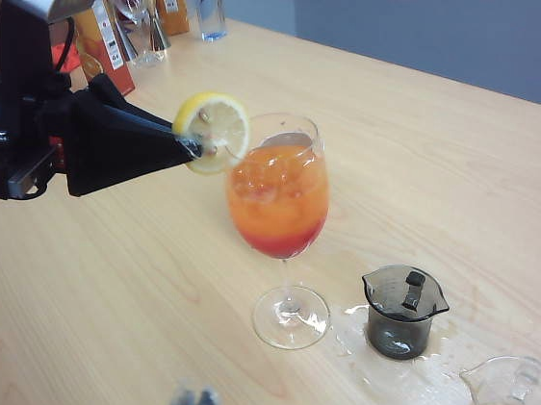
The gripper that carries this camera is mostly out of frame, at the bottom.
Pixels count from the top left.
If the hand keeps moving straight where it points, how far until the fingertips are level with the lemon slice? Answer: 21.4 centimetres.
